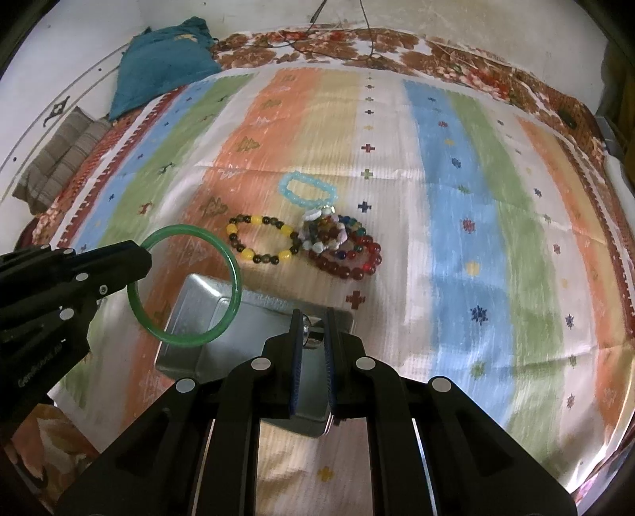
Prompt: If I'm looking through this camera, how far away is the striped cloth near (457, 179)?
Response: The camera is 295 millimeters from the striped cloth near (457, 179).

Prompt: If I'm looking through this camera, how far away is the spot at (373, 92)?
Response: The camera is 414 millimeters from the spot at (373, 92).

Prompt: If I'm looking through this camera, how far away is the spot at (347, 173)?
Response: The camera is 307 millimeters from the spot at (347, 173).

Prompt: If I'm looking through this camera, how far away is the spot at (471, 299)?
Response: The camera is 222 millimeters from the spot at (471, 299).

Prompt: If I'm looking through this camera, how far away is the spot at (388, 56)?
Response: The camera is 510 millimeters from the spot at (388, 56).

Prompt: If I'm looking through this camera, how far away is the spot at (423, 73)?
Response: The camera is 480 millimeters from the spot at (423, 73).

